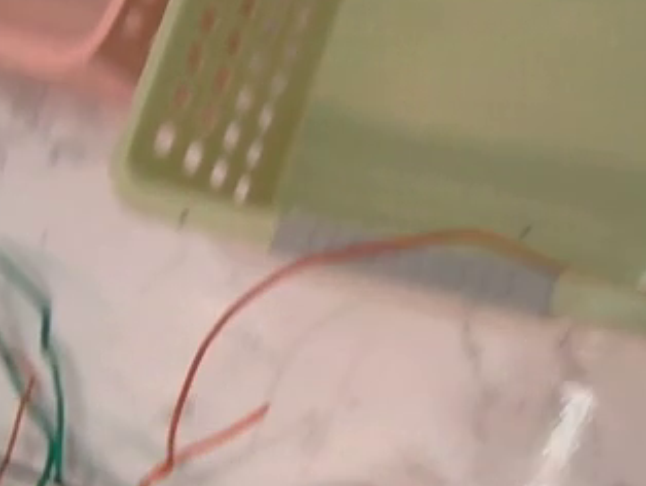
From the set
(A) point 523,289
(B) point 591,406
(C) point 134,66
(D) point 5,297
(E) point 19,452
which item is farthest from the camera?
(D) point 5,297

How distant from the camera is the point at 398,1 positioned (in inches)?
13.09

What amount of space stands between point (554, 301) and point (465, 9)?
0.544ft

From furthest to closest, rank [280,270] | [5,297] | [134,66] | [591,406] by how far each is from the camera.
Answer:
[5,297], [280,270], [134,66], [591,406]

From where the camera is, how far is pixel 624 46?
0.287m

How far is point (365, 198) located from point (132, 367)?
116 millimetres

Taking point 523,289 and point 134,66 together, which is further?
point 134,66

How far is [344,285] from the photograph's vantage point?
0.309 metres

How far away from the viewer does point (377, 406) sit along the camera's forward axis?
0.290 meters

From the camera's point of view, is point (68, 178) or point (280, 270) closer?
point (280, 270)

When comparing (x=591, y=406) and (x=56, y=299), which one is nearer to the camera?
(x=591, y=406)

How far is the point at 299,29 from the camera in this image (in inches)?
12.76

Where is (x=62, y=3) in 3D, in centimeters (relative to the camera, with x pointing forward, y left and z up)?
(41.1, 12.5, 11.6)

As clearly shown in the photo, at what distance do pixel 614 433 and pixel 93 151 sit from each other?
0.835 ft

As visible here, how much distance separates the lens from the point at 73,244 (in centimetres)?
36.8

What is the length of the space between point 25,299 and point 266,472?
141 mm

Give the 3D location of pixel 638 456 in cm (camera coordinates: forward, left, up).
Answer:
(24.9, -10.1, -6.8)

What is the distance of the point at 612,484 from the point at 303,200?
0.155 m

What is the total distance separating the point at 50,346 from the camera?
14.07 inches

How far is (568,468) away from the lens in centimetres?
25.7

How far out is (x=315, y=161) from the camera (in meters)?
0.327

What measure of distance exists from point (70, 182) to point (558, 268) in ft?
0.731

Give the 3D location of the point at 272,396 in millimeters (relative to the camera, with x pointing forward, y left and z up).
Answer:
(308, 18, -57)
